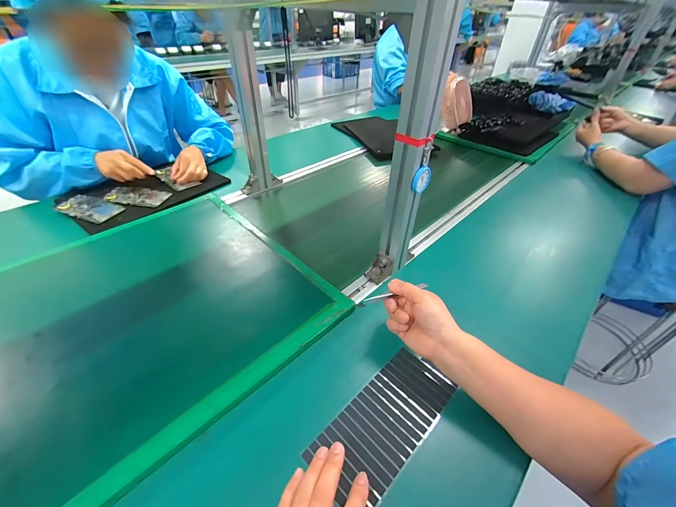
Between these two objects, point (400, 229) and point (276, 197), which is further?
point (276, 197)

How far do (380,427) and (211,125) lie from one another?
95.1cm

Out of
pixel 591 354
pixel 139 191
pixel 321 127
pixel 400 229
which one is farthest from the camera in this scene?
pixel 321 127

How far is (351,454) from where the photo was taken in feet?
1.134

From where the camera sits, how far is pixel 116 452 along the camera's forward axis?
333mm

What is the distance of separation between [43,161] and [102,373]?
628mm

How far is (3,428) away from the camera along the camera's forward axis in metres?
0.338

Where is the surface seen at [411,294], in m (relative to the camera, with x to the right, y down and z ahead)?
(0.099, 0.055, 0.398)

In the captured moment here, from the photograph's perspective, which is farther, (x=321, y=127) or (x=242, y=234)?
(x=321, y=127)

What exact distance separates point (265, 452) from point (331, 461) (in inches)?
6.09

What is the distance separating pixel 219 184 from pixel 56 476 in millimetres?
654

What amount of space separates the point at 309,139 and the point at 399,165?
220.1 cm

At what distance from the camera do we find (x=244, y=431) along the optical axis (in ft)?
1.288

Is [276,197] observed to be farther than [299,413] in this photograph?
Yes

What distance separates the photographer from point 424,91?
36.6cm

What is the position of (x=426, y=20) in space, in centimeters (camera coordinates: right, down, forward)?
(10.0, -26.1, 33.0)

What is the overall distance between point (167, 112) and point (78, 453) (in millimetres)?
828

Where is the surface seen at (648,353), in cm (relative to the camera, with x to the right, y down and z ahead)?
(117.4, 37.9, 110.9)

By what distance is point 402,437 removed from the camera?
357 millimetres

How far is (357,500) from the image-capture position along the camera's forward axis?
0.883 feet

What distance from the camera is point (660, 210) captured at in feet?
2.603

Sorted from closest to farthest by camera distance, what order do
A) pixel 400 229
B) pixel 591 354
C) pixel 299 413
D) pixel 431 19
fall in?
1. pixel 431 19
2. pixel 299 413
3. pixel 400 229
4. pixel 591 354

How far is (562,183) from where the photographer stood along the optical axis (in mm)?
882
